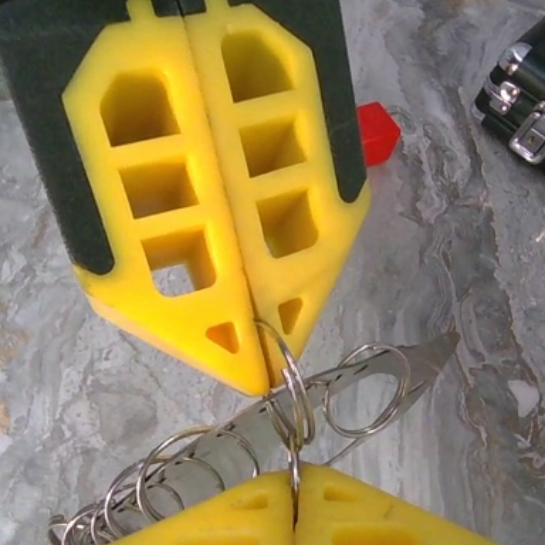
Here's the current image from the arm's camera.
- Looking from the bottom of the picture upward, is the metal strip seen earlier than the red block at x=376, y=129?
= yes
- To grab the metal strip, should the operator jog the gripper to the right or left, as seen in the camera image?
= right
